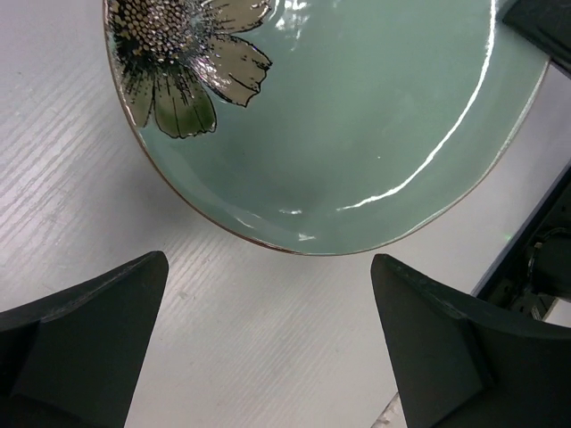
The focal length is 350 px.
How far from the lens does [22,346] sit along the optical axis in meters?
0.068

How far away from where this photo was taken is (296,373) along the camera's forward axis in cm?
25.7

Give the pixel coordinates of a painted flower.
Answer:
(183, 53)

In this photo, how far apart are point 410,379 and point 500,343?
0.051 m

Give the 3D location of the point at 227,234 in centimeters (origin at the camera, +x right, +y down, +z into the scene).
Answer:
(-3.3, 0.9, 21.2)

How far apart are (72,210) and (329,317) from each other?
0.594ft

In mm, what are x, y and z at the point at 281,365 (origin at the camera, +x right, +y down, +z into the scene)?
(0, 105, 250)

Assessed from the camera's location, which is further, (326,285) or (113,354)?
(326,285)

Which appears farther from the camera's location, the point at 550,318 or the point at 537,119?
the point at 550,318

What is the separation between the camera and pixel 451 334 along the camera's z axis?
8.2 cm

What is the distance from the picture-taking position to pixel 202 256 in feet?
0.683

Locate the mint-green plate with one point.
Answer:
(357,135)

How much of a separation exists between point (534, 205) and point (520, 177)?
1.52 inches

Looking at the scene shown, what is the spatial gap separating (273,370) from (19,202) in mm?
186

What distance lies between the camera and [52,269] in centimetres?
17.7

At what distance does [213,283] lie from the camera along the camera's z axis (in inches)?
8.46

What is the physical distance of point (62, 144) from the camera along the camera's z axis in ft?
0.548

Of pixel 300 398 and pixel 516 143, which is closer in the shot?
pixel 300 398

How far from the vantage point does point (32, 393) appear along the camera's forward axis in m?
0.071
